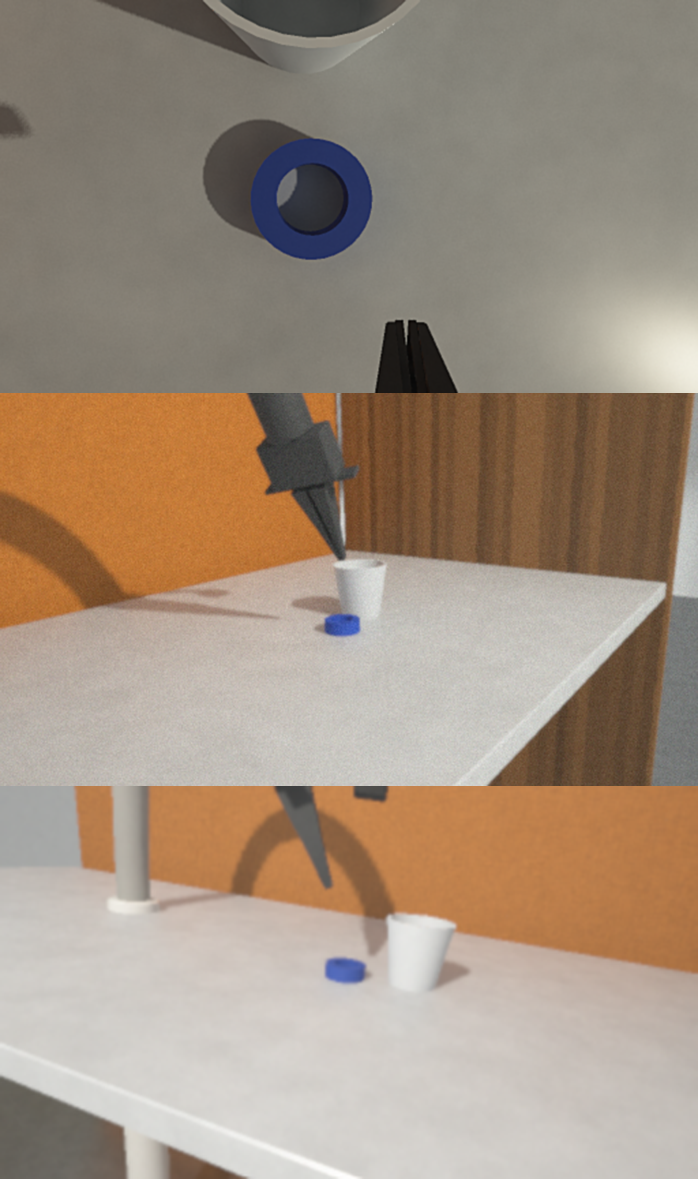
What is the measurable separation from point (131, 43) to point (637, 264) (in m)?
0.276

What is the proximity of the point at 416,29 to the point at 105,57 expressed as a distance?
14.5 cm

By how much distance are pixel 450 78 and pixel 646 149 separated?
0.374 feet

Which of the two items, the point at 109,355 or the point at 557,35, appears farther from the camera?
the point at 557,35

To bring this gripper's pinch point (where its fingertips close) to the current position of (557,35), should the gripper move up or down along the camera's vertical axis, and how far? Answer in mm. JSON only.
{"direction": "up", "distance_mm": 115}

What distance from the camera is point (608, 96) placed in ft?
0.778

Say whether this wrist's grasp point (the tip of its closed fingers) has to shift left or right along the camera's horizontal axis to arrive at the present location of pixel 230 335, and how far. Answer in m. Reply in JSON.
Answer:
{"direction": "left", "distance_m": 0.069}

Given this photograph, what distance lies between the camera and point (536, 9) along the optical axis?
0.757 ft

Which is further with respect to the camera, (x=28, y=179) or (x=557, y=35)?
(x=557, y=35)

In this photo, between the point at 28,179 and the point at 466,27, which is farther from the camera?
the point at 466,27

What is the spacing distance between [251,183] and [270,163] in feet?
0.076

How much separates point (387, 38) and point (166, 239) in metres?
0.142

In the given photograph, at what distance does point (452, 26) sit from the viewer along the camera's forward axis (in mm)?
225

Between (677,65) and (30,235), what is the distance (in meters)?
0.331

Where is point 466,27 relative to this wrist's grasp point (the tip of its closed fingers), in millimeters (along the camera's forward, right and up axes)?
(119, 45, 117)

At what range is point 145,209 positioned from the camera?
0.684 feet

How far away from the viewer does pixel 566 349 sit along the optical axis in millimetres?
238

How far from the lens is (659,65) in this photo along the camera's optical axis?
0.241m

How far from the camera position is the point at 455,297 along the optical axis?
22.9cm

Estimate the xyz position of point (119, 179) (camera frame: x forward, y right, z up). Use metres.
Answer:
(0.207, -0.104, 0.008)

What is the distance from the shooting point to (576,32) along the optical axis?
0.234 m

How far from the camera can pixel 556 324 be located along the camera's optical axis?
0.777 feet

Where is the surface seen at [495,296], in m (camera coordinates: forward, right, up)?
(0.232, 0.075, -0.051)

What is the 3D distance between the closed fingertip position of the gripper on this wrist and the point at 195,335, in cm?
13.9

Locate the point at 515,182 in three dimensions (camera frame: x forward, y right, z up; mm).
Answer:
(232, 85, 8)
